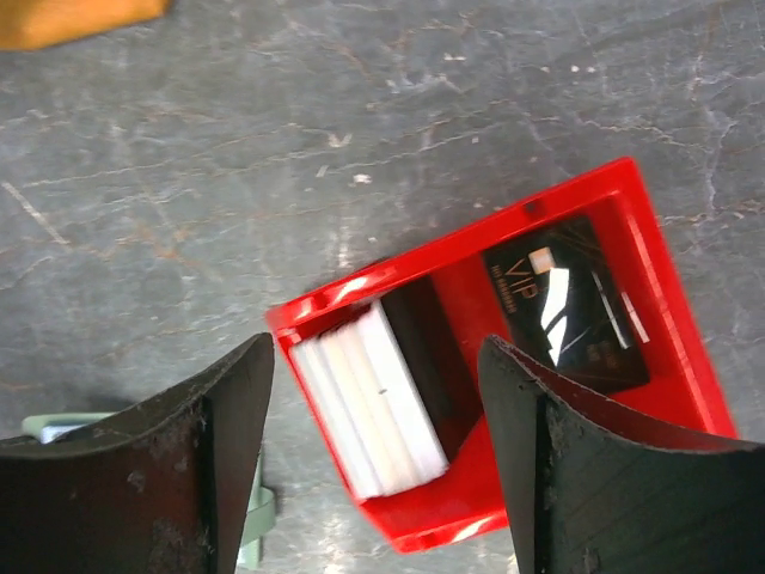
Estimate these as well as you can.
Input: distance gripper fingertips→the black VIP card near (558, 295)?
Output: About 11.9 centimetres
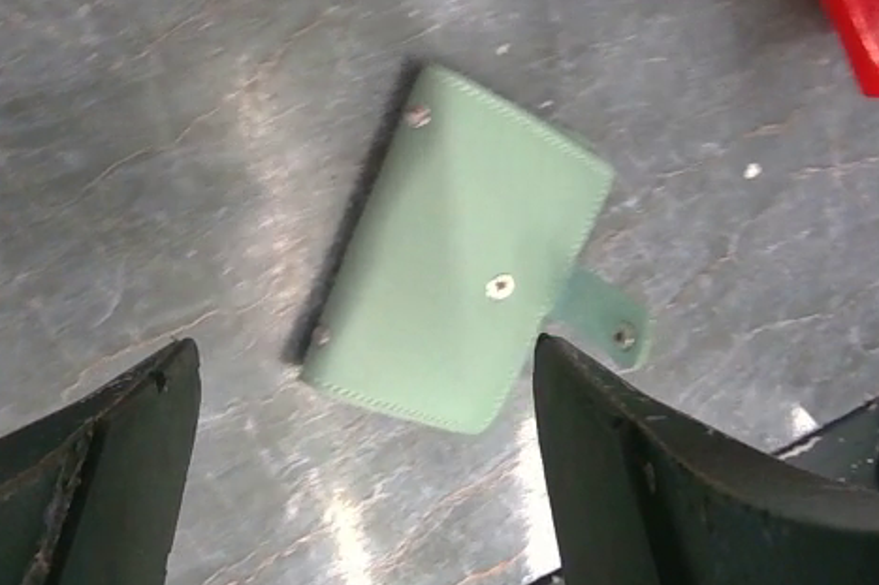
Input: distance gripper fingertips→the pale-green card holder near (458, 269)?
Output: About 9.1 centimetres
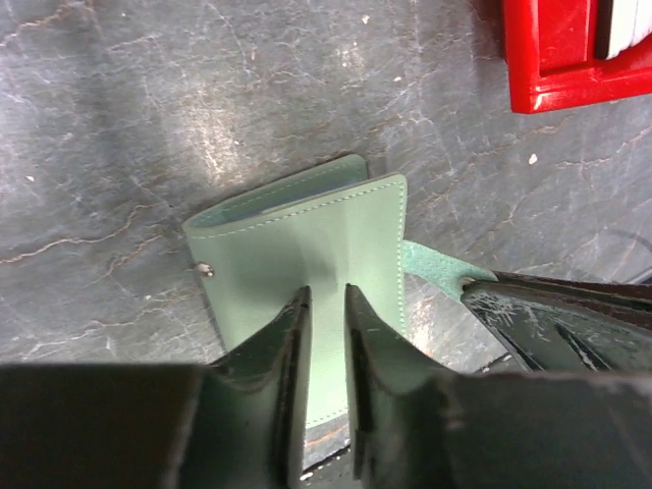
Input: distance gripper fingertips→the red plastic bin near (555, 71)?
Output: About 12.1 centimetres
